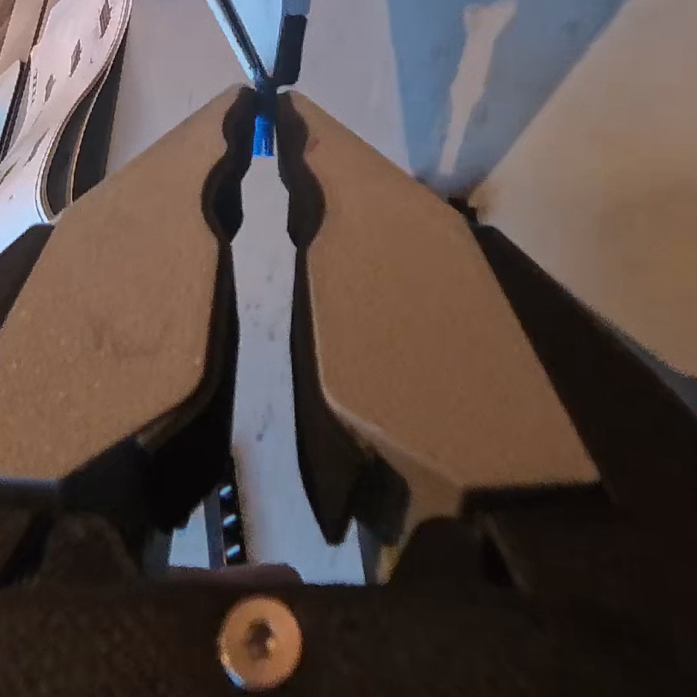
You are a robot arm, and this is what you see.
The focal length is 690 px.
**Question:** Checking: how far is the surface at column 223, row 75 from my camera right now (centimetres)?
**Answer:** roughly 27 cm

**Question:** I want to know how far the surface at column 22, row 5 is from the camera. [centimetres]
**Answer:** roughly 66 cm

**Question:** is the surface at column 390, row 446 more distant from the lens than the surface at column 271, row 534
**Answer:** no

**Question:** Measure the surface at column 223, row 75 to the surface at column 364, row 297, straight line. [centimetres]
**Answer:** roughly 22 cm

**Question:** Find the distance between the surface at column 295, row 546 and the camera. [centimetres]
**Answer:** roughly 20 cm

